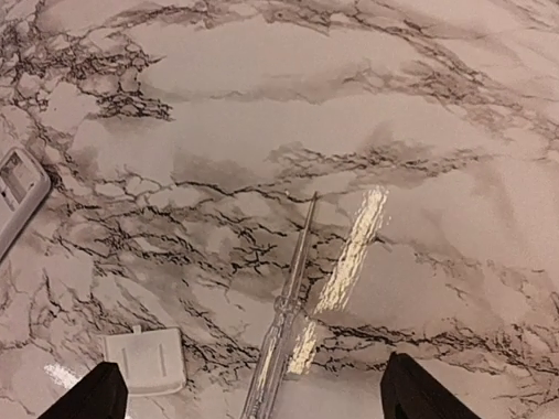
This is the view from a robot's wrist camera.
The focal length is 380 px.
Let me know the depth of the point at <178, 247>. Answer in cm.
20.8 centimetres
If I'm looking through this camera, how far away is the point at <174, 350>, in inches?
7.4 inches
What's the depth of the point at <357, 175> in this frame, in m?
0.206 metres
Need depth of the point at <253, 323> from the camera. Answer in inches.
7.5 inches
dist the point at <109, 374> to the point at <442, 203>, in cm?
17.8 centimetres
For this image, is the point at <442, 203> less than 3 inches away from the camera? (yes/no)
no
